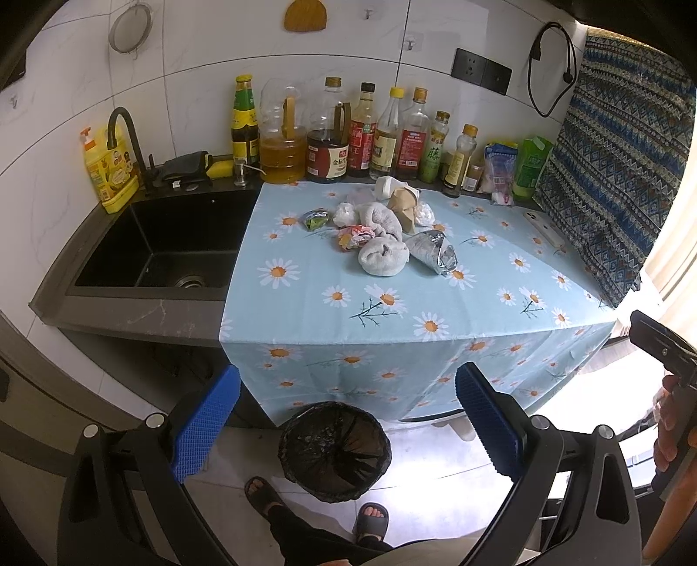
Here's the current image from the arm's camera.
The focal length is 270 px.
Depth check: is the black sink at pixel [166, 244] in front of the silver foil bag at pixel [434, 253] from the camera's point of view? nope
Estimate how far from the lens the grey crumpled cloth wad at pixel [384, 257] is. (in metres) around 0.390 m
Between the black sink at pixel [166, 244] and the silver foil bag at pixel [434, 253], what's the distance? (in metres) around 0.716 m
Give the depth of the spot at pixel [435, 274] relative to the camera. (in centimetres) around 44.4 cm
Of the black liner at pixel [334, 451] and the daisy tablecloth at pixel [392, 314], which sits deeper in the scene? the black liner
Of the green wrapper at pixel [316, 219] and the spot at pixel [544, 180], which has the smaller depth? the green wrapper at pixel [316, 219]
